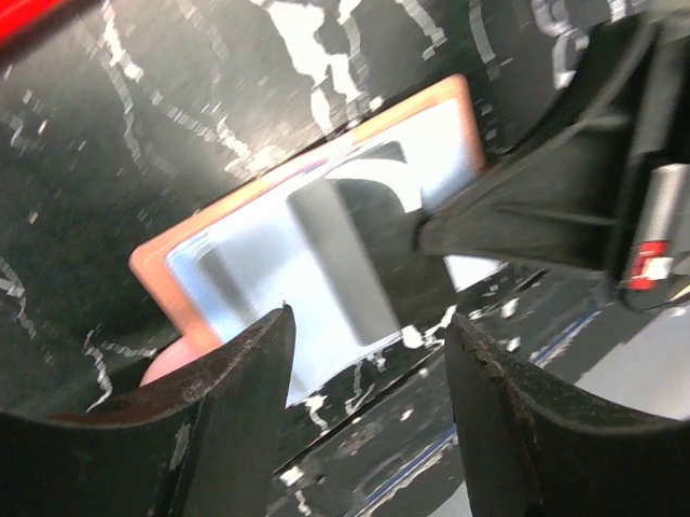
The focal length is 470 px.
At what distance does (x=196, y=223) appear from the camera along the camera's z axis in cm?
18.0

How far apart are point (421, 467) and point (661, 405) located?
0.336m

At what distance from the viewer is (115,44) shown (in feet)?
0.506

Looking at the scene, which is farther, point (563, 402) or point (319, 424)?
point (319, 424)

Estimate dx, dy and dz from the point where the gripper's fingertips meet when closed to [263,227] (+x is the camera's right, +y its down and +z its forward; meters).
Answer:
(-0.038, -0.031, 0.035)

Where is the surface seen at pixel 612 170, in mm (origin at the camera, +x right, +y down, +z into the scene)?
(107, -35, 179)

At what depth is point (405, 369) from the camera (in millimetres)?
265

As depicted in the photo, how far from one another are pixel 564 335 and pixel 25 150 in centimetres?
33.4

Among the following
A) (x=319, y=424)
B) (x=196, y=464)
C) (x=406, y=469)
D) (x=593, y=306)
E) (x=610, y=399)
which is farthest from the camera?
(x=610, y=399)

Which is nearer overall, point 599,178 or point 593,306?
point 599,178

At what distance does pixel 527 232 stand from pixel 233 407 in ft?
0.504

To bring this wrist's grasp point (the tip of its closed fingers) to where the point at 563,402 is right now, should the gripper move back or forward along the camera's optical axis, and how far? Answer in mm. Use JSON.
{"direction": "back", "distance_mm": 75}

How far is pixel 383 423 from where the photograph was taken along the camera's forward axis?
272mm

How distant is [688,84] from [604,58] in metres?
0.031

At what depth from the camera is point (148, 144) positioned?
0.168 metres

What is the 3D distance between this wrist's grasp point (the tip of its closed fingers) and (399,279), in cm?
7.5

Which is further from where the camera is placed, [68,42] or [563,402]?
[68,42]

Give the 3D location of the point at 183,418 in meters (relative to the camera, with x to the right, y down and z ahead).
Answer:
(-0.023, 0.023, 0.068)

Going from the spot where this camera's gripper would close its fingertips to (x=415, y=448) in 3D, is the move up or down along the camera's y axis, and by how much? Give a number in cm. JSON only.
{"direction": "down", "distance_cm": 10.2}

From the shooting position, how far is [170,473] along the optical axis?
62 millimetres

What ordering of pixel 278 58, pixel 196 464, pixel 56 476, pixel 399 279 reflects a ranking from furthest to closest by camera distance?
pixel 399 279, pixel 278 58, pixel 196 464, pixel 56 476

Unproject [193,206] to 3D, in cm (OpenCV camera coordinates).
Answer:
(-5.7, -2.0, 18.1)

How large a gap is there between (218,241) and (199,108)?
0.049 metres

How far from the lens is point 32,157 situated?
0.153 meters

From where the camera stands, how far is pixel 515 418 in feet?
0.240

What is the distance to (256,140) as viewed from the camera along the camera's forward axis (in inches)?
7.27

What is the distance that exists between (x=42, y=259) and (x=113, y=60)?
0.231 ft
